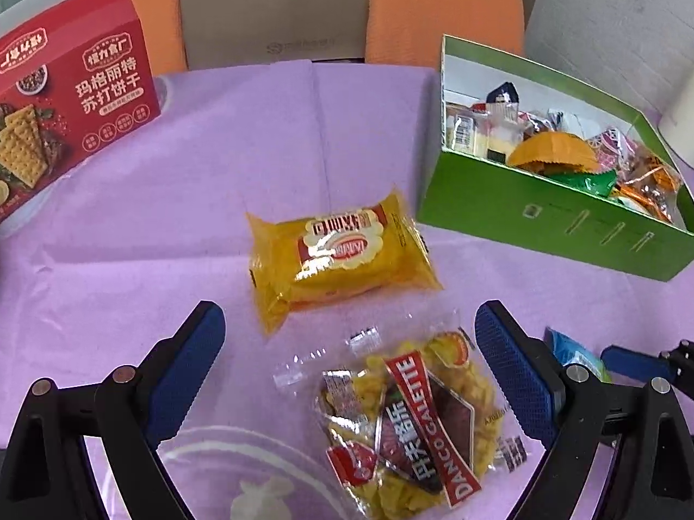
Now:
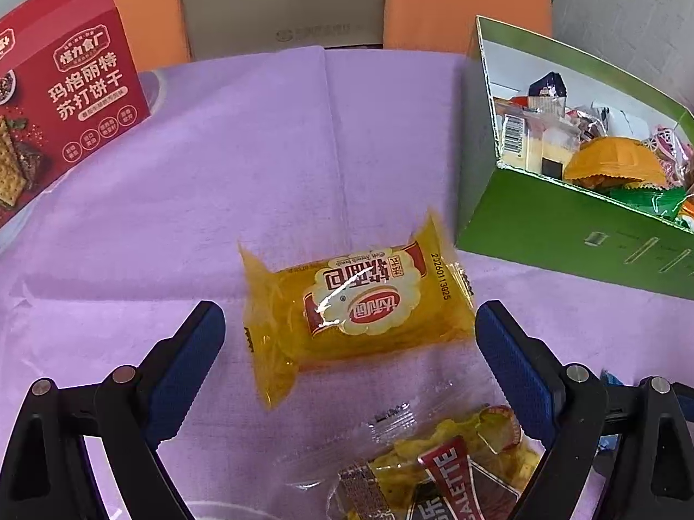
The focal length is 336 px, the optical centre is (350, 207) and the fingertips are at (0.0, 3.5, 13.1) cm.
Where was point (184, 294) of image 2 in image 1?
[195, 254]
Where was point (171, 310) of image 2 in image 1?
[182, 269]
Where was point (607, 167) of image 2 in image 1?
[543, 155]
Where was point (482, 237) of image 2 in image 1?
[437, 211]
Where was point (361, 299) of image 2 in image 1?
[339, 242]
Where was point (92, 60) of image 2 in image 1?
[115, 63]
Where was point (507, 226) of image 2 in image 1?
[458, 202]
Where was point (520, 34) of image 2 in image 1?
[483, 50]
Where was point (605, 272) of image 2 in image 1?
[550, 244]
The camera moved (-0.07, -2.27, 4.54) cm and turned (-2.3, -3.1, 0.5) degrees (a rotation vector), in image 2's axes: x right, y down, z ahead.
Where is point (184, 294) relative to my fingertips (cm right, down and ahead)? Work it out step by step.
Same point in image 1: (195, 254)
Lens distortion: too large to triangulate
Depth ≈ 15.5 cm
Right of the camera ≈ -8.6 cm
Down from the camera ≈ 4.5 cm
Offset = (right, down, depth) − fingertips = (-8.6, 4.5, 15.5) − (0.0, 3.5, 13.1) = (-8.6, 1.0, 2.4) cm
If I closed now, would that point be between the fingertips? no
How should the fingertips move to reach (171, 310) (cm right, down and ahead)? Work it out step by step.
Same point in image 1: (182, 269)
Lens distortion: too large to triangulate
Depth ≈ 14.9 cm
Right of the camera ≈ -9.2 cm
Down from the camera ≈ 5.3 cm
Offset = (right, down, depth) − fingertips = (-9.2, 5.3, 14.9) − (0.0, 3.5, 13.1) = (-9.2, 1.8, 1.8) cm
If I closed now, would that point be between the fingertips? no
